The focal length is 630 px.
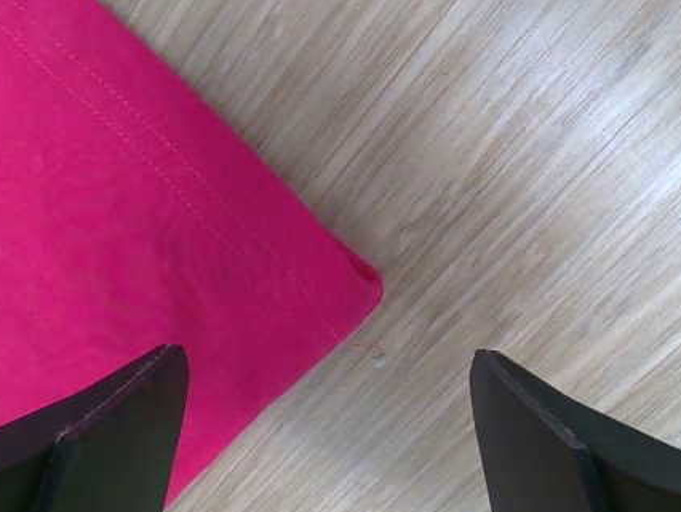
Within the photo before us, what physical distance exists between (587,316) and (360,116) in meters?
0.08

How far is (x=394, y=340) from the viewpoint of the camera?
0.17 metres

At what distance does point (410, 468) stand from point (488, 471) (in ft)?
0.15

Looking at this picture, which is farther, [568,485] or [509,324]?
[509,324]

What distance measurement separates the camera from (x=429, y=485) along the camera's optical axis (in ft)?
0.58

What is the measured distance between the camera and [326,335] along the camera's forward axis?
167mm

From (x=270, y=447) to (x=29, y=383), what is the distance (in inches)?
3.00

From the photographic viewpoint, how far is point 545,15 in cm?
14.3

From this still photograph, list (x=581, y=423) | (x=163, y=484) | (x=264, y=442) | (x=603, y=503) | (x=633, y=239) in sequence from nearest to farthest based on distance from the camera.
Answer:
(x=603, y=503)
(x=581, y=423)
(x=163, y=484)
(x=633, y=239)
(x=264, y=442)

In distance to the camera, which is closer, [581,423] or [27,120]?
[581,423]

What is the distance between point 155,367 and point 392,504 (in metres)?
0.09

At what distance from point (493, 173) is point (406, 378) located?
0.193 feet

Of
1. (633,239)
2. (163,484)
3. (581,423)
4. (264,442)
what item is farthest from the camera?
(264,442)

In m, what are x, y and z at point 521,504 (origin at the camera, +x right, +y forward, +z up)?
(0.032, 0.109, -0.044)

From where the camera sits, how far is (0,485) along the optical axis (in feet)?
0.22

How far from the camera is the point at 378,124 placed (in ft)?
0.51

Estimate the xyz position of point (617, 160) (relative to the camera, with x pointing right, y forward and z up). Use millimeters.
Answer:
(65, 148, 22)

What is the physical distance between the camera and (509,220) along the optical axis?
0.508 ft

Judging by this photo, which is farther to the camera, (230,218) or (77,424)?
(230,218)

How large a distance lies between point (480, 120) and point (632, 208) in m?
0.04

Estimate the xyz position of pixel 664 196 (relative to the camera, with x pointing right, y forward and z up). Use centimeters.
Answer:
(7.6, 14.8, 1.4)

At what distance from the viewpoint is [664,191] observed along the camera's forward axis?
14.8 cm

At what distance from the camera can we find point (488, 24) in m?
0.14
